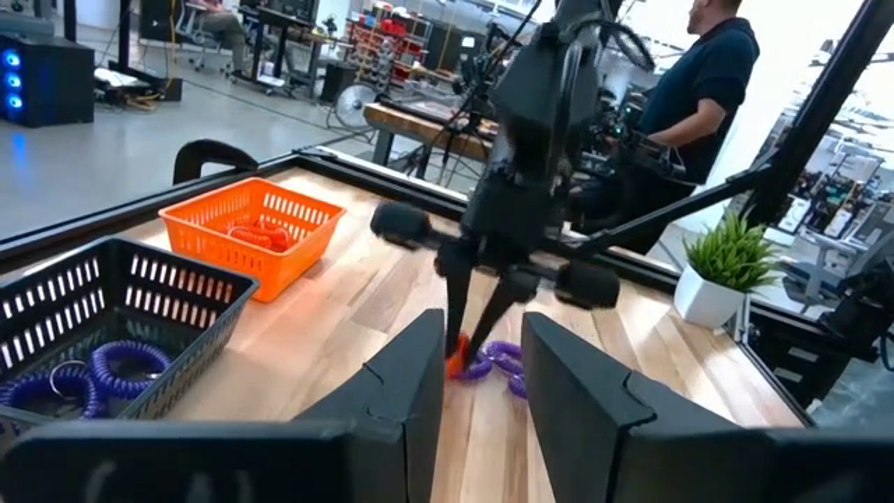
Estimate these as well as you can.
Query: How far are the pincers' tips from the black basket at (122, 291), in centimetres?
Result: The black basket at (122, 291) sits 34 cm from the gripper's fingertips.
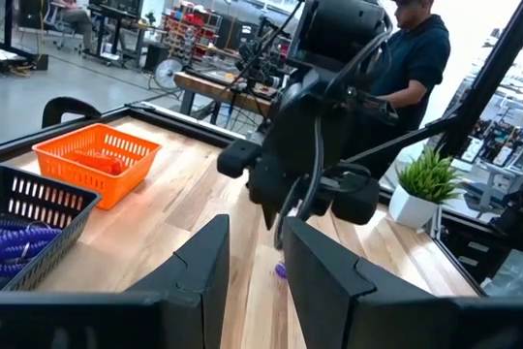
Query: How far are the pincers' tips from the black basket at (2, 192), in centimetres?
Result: The black basket at (2, 192) sits 33 cm from the gripper's fingertips.
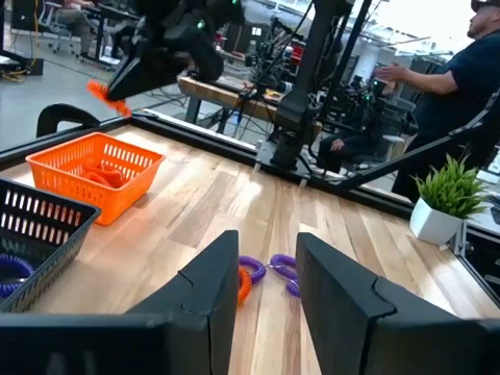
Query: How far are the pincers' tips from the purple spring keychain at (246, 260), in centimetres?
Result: The purple spring keychain at (246, 260) sits 30 cm from the gripper's fingertips.
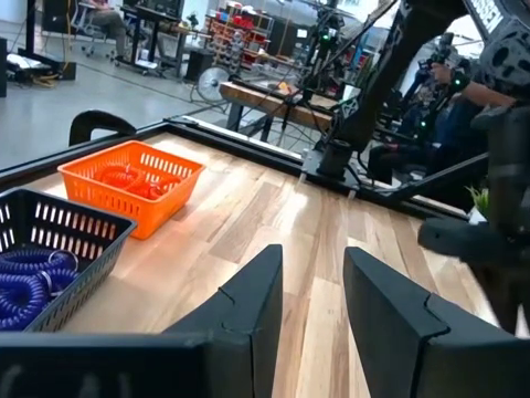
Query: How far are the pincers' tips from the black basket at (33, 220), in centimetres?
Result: The black basket at (33, 220) sits 33 cm from the gripper's fingertips.
